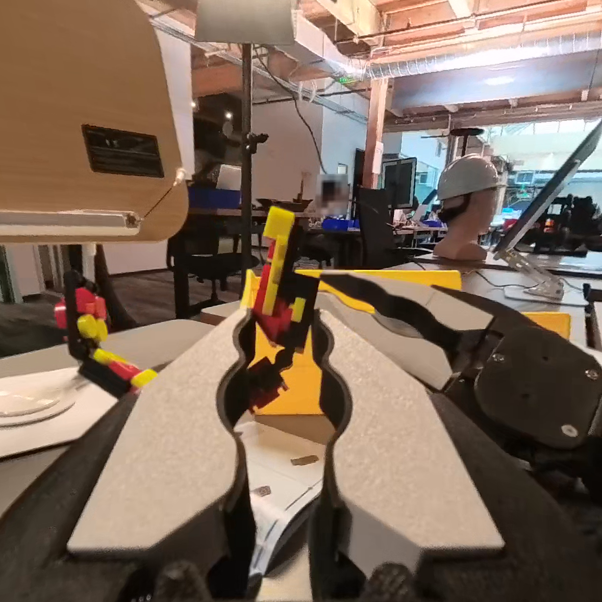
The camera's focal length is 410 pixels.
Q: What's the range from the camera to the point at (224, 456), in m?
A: 0.075 m
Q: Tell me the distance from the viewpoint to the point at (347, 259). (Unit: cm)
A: 456.3 cm
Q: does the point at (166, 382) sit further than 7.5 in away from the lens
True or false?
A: false
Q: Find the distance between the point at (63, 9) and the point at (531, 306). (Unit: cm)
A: 92.3 cm
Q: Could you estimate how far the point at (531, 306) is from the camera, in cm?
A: 91.6 cm
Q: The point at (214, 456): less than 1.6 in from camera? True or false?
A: false
